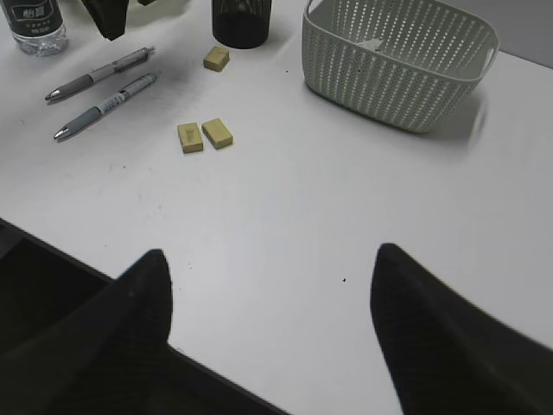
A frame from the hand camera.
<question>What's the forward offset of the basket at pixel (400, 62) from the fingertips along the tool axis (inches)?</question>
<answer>13.4 inches</answer>
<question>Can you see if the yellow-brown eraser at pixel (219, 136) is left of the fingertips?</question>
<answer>yes</answer>
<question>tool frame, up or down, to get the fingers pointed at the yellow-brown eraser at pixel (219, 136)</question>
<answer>down</answer>
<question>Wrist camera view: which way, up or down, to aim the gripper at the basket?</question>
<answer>up</answer>
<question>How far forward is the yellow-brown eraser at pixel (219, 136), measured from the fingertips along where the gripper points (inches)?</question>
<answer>13.3 inches</answer>
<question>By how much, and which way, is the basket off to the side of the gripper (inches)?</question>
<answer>5.3 inches right</answer>
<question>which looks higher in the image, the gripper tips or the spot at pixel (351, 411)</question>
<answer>the gripper tips</answer>
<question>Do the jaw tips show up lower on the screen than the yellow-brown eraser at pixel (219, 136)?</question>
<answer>yes</answer>
